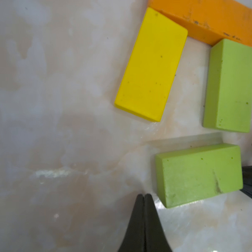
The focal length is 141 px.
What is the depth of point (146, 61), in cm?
8.5
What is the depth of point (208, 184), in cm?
9.4
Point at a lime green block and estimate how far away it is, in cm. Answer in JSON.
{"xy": [198, 174], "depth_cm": 9.3}
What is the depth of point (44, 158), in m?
0.084
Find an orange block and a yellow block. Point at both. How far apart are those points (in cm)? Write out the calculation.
Orange block: pixel (218, 19), depth: about 9.8 cm
Yellow block: pixel (152, 66), depth: about 8.6 cm
Gap in the image plane: about 5.8 cm
Depth gap = 9.8 - 8.6 = 1.2 cm
Straight-line distance = sqrt(gap in the image plane^2 + depth gap^2) = sqrt(5.8^2 + 1.2^2) = 5.9 cm
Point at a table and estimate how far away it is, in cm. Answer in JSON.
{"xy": [32, 109], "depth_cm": 8.3}
